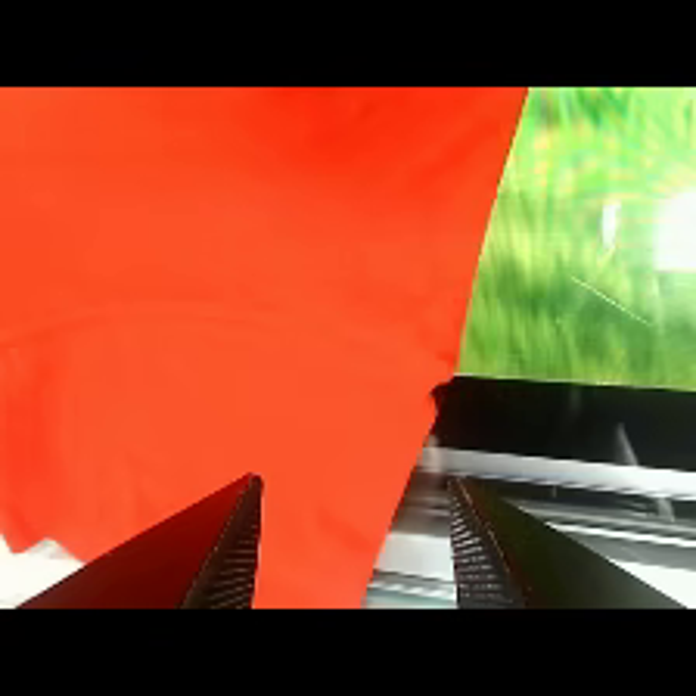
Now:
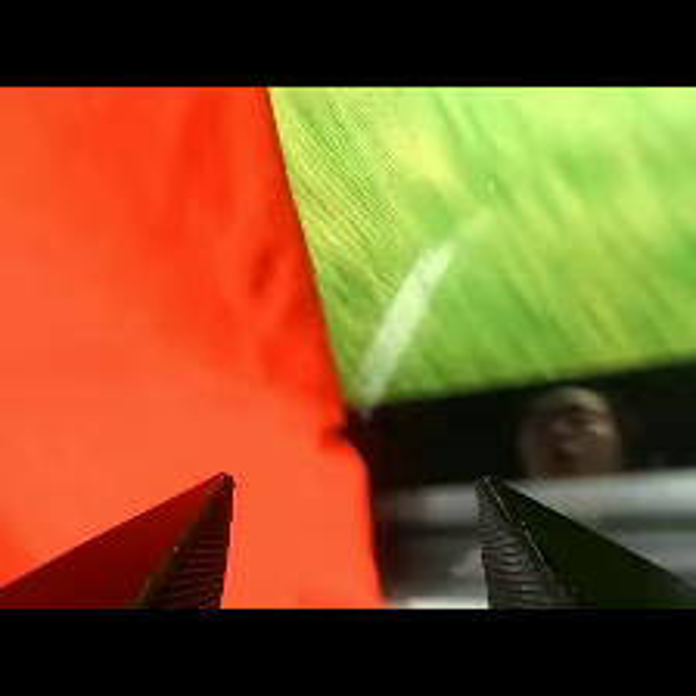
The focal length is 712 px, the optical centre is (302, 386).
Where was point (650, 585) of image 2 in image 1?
on the gripper
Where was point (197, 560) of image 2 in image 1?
on the gripper
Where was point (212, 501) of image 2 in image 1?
on the gripper
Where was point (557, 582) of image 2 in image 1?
on the gripper
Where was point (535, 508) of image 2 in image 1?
on the gripper
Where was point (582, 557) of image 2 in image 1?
on the gripper
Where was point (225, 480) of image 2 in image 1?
on the gripper
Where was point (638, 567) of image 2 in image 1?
on the gripper
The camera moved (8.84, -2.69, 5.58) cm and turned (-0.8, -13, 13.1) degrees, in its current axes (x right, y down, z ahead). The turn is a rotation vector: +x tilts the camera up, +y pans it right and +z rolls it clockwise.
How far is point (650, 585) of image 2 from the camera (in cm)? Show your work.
Match in image 1: it moves with the camera, so can't triangulate
Estimated depth ≈ 10.8 cm
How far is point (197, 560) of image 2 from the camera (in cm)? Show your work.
Match in image 1: it moves with the camera, so can't triangulate
Estimated depth ≈ 14.3 cm
